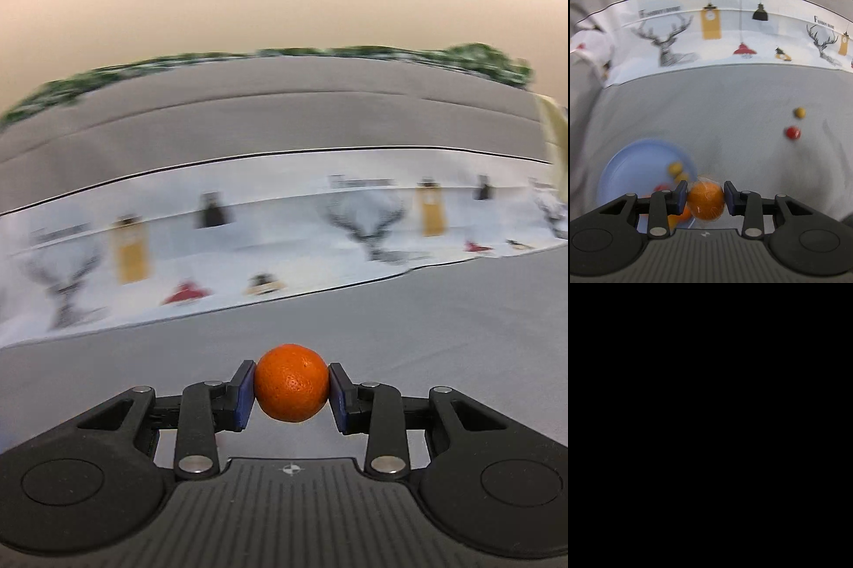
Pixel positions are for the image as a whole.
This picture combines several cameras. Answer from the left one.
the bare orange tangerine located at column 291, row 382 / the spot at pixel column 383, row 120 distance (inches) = 25.4
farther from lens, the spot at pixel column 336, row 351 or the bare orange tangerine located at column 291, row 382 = spot at pixel column 336, row 351
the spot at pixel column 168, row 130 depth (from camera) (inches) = 21.4
